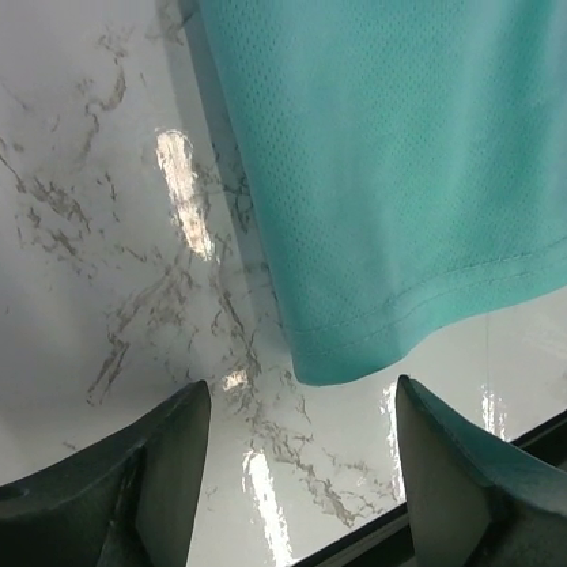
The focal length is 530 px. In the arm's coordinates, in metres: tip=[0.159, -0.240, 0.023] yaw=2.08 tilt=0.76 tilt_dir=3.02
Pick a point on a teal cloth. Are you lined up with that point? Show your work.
Teal cloth: at (441, 150)
Going straight down, the gripper lands at: (273, 376)
Gap right in the picture ≈ 0.047 m
Gap up in the picture ≈ 0.065 m
Picture right, in the arm's axes = (cos(yaw), sin(yaw)) = (cos(2.08), sin(2.08)) = (-0.487, 0.873)
Picture up, in the arm's axes = (-sin(yaw), cos(yaw)) = (-0.873, -0.487)
Move = gap right × picture right + gap up × picture up = 0.047 × (-0.487, 0.873) + 0.065 × (-0.873, -0.487) = (-0.080, 0.009) m
Target = tip + move = (0.159, -0.240) + (-0.080, 0.009) = (0.079, -0.231) m
Length of the move = √((-0.080)² + 0.009²) = 0.081 m
Lined up (within 0.02 m)? 0.081 ≥ 0.02, so no
